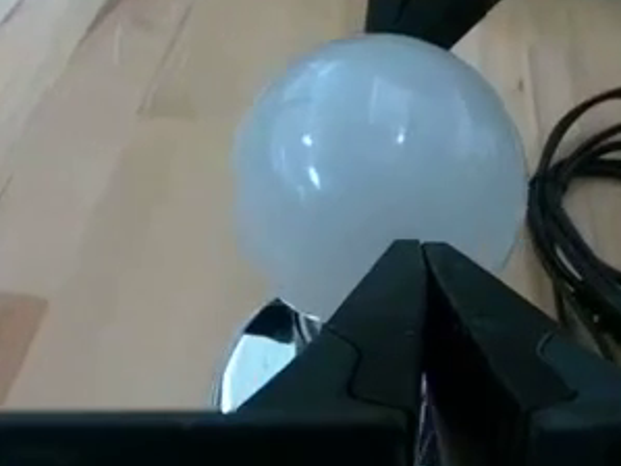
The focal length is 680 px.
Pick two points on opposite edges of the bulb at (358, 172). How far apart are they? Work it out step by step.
Actual span: about 5.5 cm
Edge pixels: (236, 206), (514, 129)
Apparent span = sqrt((514 - 236)^2 + (206 - 129)^2) = 288 px
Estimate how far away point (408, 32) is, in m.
0.150
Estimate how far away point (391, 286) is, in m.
0.086
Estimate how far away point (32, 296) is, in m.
0.247
